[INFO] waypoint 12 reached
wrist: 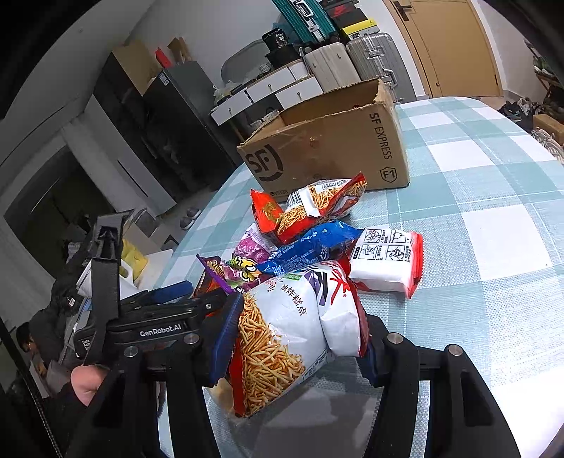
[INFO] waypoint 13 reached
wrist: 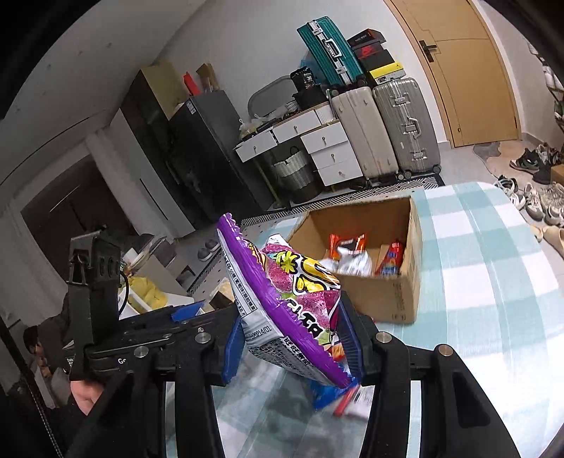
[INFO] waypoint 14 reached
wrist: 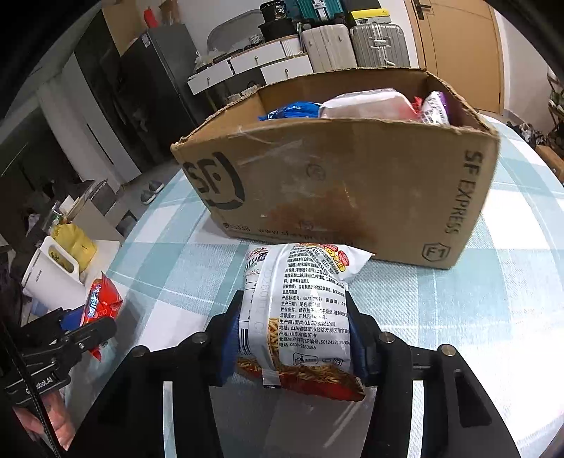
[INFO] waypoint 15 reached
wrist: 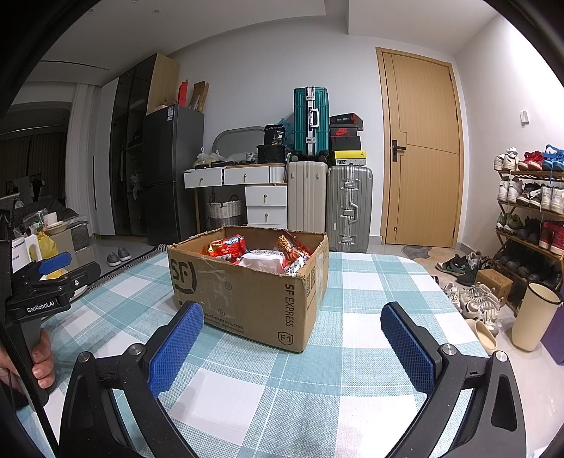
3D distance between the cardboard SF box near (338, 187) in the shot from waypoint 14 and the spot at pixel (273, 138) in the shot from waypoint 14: 3.7 cm.
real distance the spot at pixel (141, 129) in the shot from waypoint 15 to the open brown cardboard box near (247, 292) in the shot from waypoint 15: 240.3 cm.
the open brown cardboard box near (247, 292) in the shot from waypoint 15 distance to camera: 21.3 cm.
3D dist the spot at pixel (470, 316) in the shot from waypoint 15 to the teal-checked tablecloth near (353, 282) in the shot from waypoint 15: 90.7 cm.
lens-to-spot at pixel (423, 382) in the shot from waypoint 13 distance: 6.1 cm.
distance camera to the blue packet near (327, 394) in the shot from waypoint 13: 19.0 cm.
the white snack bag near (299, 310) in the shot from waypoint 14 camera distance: 8.1 cm.
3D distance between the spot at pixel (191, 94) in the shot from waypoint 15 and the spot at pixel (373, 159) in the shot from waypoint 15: 205.4 cm.
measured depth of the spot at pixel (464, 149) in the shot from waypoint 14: 5.5 cm.
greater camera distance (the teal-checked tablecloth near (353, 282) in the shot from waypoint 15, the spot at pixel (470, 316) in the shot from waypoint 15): The spot at pixel (470, 316) in the shot from waypoint 15.
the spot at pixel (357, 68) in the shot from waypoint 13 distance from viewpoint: 109.1 cm.
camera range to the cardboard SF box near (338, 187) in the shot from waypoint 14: 9.7 cm.
